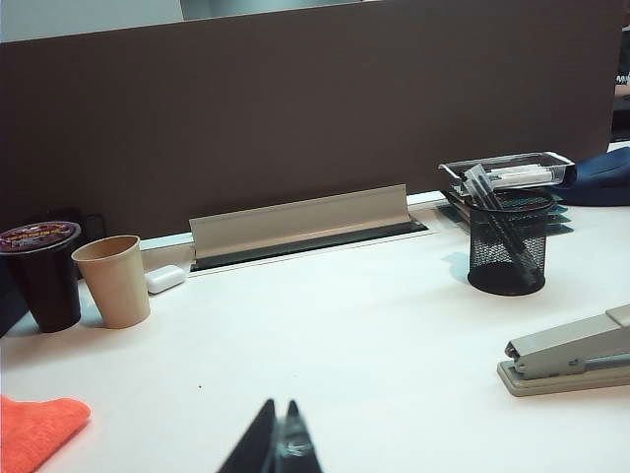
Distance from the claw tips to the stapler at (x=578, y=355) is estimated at 13.0 inches.
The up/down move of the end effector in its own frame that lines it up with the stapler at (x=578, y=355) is 6.6 inches down.
